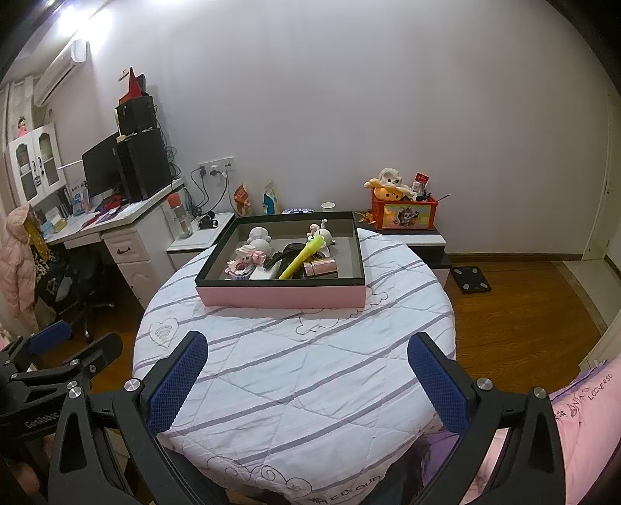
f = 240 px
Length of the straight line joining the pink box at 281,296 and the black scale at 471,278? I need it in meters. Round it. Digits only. 1.52
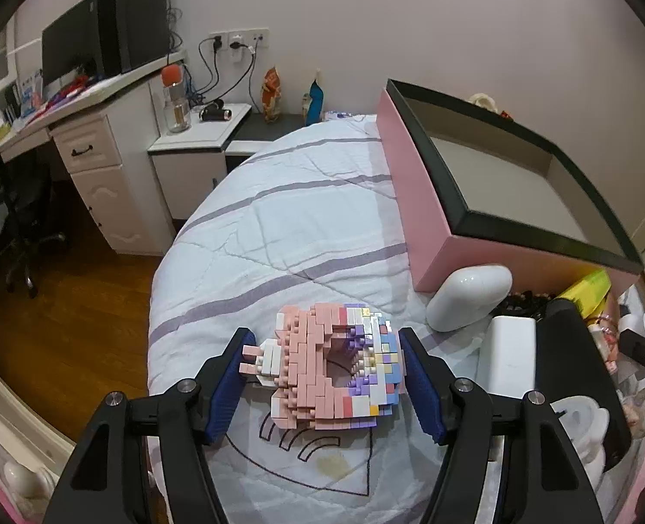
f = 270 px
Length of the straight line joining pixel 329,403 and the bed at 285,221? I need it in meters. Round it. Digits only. 0.11
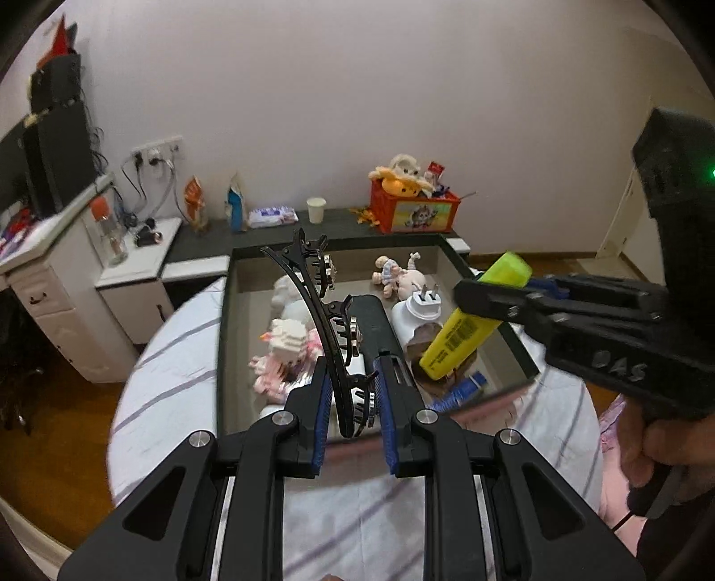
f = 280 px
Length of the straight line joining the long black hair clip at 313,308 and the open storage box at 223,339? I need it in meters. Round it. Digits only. 0.15
